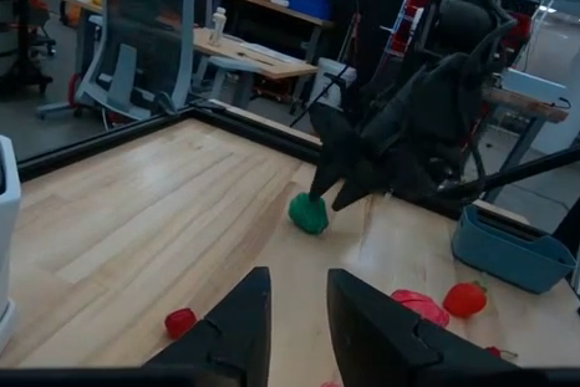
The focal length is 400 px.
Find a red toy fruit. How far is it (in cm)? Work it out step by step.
Position in the image: (466, 298)
Endpoints: (464, 283), (464, 317)
Span in the image = 317 - 283 = 34 px
Physical span ≈ 4.0 cm
Distance from the camera = focal length · physical span / span in the image = 400 · 4.0 / 34 = 47.1 cm
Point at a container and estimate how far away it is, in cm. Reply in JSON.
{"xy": [529, 264], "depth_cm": 56.3}
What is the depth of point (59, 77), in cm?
331.5
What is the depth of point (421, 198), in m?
0.746
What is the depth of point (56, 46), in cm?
356.6
